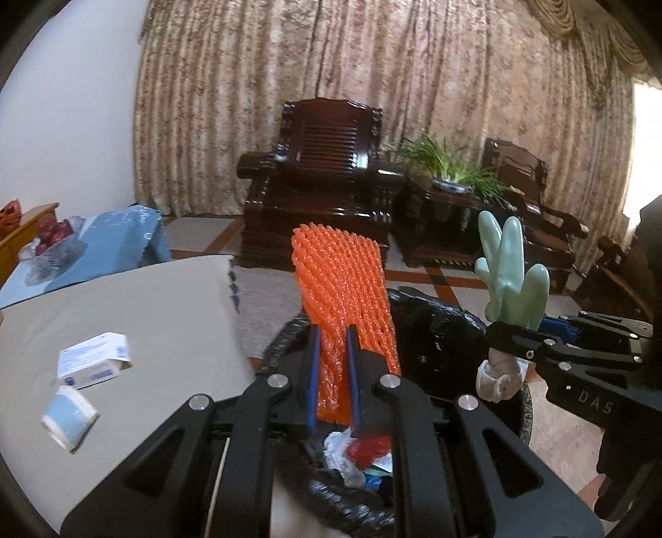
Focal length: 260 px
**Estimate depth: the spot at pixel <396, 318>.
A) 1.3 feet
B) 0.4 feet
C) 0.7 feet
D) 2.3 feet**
A)

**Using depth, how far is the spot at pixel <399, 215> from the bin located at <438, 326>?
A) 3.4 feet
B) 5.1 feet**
B)

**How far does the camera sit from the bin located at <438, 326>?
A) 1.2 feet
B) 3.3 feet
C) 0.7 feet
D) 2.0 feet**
A)

